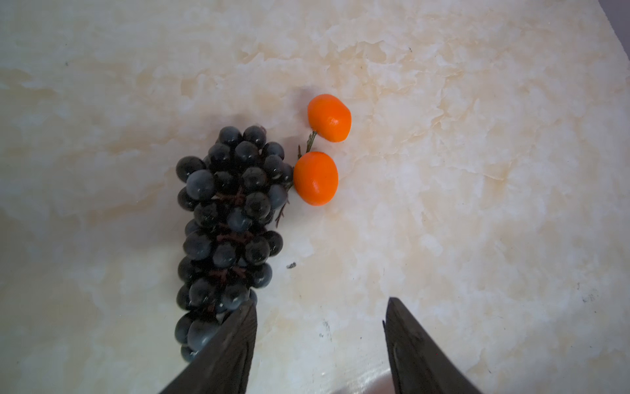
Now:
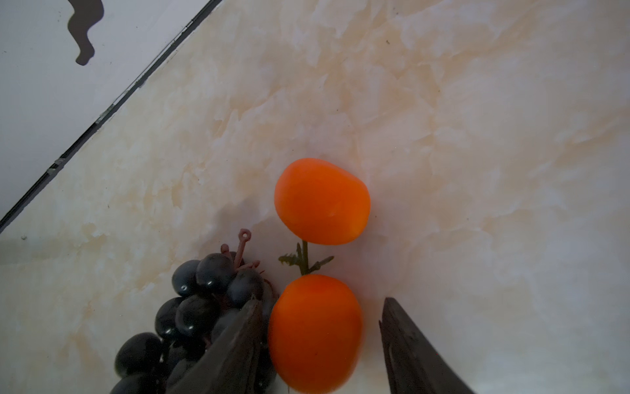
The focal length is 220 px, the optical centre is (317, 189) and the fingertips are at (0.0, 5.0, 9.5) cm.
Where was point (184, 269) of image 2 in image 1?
[230, 129]
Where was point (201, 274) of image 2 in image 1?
[247, 134]
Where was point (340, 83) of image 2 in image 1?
[335, 73]
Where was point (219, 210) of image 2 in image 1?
[235, 112]
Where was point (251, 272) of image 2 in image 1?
[279, 144]
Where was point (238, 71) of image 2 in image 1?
[269, 30]
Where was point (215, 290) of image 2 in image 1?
[259, 145]
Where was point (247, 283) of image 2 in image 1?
[280, 147]
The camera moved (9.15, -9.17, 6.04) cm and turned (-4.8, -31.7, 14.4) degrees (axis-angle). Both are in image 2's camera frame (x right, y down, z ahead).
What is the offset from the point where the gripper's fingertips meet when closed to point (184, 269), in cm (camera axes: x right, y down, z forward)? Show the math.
Match in image 1: (230, 129)
Lens distortion: small
Corrected for the turn = (230, 129) rotated by (4.8, 31.7, -14.4) degrees = (341, 121)
Shift in x = 341 − 184 = 157 px
Pixels from centre = 341 − 317 = 24 px
Depth = (focal length × move right − pixels from centre × move ahead) ÷ shift = (220 × 9.15 − 24 × 6.04) ÷ 157 = (2013 − 144.96) ÷ 157 = 1868.04 ÷ 157 = 11.9 cm
Right of the camera ≈ -7.2 cm
Down from the camera ≈ 4.0 cm
From the fingertips = (right, down, depth) − fingertips = (-7.2, 4.0, 11.9) − (0.0, 5.0, 9.5) = (-7.2, -1.0, 2.4) cm
Between the fingers? no
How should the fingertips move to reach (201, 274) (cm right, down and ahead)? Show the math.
Match in image 1: (247, 134)
Lens distortion: small
Corrected for the turn = (247, 134) rotated by (4.8, 31.7, -14.4) degrees = (357, 120)
Shift in x = 357 − 201 = 156 px
Pixels from centre = 357 − 317 = 40 px
Depth = (focal length × move right − pixels from centre × move ahead) ÷ shift = (220 × 9.15 − 40 × 6.04) ÷ 156 = (2013 − 241.6) ÷ 156 = 1771.4 ÷ 156 = 11.4 cm
Right of the camera ≈ -6.1 cm
Down from the camera ≈ 4.1 cm
From the fingertips = (right, down, depth) − fingertips = (-6.1, 4.1, 11.4) − (0.0, 5.0, 9.5) = (-6.1, -0.9, 1.9) cm
Between the fingers? no
